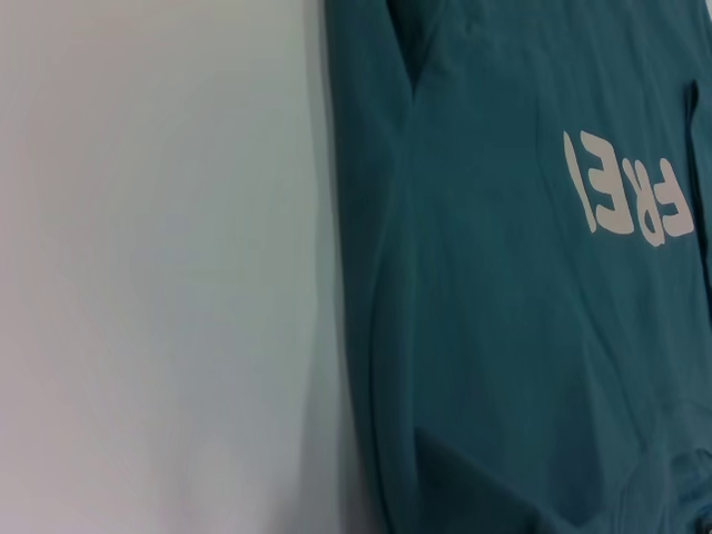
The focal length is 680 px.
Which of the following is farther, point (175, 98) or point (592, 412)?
point (592, 412)

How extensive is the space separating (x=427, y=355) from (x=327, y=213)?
0.055 meters

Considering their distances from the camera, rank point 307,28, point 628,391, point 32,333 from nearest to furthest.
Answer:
point 32,333 < point 307,28 < point 628,391

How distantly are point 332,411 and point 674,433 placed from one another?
0.646ft

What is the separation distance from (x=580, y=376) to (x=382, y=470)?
10.8cm

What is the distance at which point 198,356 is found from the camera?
0.547 feet

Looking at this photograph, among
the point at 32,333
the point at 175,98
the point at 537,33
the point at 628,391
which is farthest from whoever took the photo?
the point at 537,33

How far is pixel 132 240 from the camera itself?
0.537ft

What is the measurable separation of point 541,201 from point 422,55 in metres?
0.081

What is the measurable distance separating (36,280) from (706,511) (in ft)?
0.990

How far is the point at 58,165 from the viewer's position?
0.513ft

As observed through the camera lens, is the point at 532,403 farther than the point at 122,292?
Yes

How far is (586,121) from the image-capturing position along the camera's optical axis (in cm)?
34.9

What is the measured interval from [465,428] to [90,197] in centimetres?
13.0

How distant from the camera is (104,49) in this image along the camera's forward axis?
6.85 inches

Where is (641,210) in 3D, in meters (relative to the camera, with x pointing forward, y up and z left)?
(0.362, 0.032, -0.155)

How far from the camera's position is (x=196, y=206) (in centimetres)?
17.9

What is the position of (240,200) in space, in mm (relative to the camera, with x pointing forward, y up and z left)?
(189, 20, 30)

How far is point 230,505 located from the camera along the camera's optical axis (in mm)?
162

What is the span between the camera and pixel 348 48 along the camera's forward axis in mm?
232

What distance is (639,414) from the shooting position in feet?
0.952

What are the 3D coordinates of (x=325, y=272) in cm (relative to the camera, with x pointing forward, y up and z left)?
(20.3, 0.0, 0.7)

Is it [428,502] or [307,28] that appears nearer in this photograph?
[428,502]
